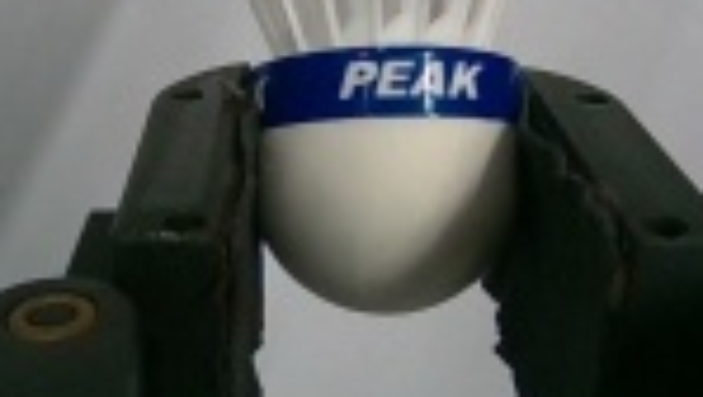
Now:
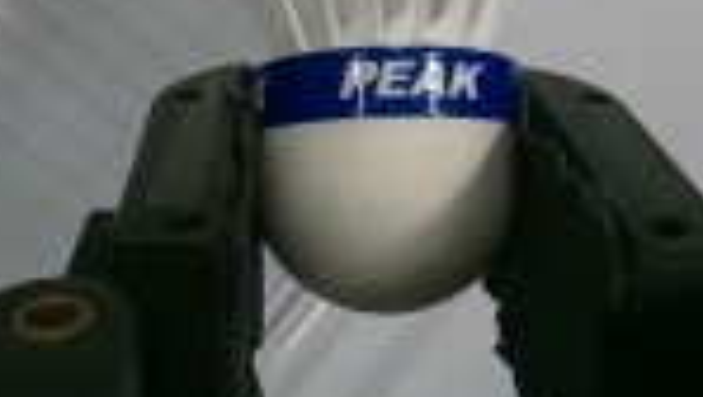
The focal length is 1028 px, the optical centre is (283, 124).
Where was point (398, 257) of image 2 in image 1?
moved
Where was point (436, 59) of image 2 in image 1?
moved
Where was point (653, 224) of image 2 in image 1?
on the gripper
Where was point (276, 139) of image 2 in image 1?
on the gripper
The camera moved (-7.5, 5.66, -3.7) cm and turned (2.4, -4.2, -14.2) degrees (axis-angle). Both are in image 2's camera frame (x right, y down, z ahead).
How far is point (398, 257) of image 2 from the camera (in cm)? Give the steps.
Same point in image 1: it moved, so can't triangulate
Depth by eye ≈ 9.3 cm
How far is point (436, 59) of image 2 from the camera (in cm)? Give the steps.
Same point in image 1: it moved, so can't triangulate
Depth by eye ≈ 9.1 cm
